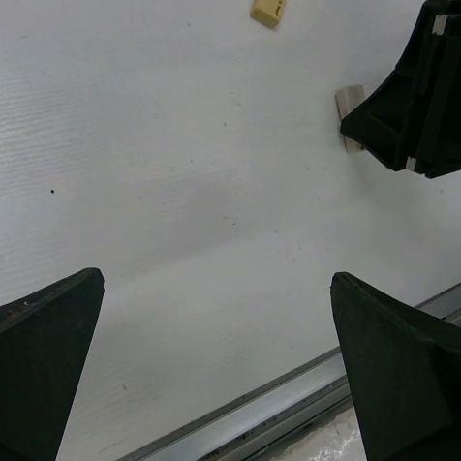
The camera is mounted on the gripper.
Does the direction the gripper faces take it within 2 cm of the yellowish eraser at <269, 13>? Answer: no
Along the approach axis only, how far from the fingertips to the yellowish eraser at <269, 13> in centimetres? Tell me briefly. Answer: Still 22.8 cm.
